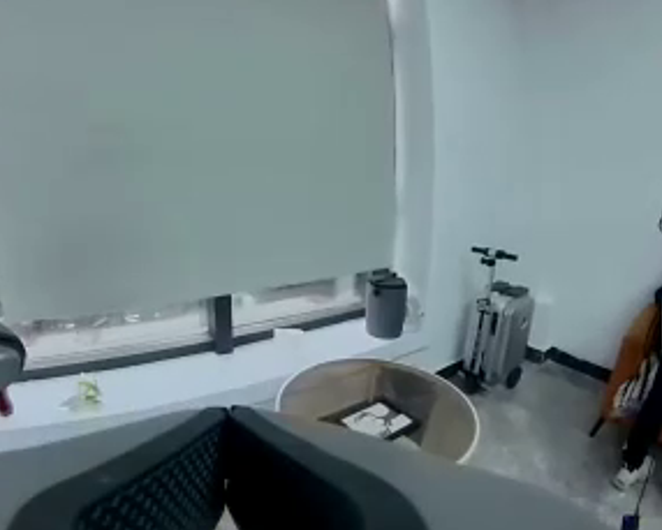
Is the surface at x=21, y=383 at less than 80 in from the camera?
Yes.
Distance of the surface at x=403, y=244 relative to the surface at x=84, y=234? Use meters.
1.467 m.
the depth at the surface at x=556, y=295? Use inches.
88.8 in.
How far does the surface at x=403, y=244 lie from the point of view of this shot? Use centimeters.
183.2 cm.
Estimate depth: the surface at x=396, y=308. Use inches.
66.7 in.
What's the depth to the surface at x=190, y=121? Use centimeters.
112.9 cm.
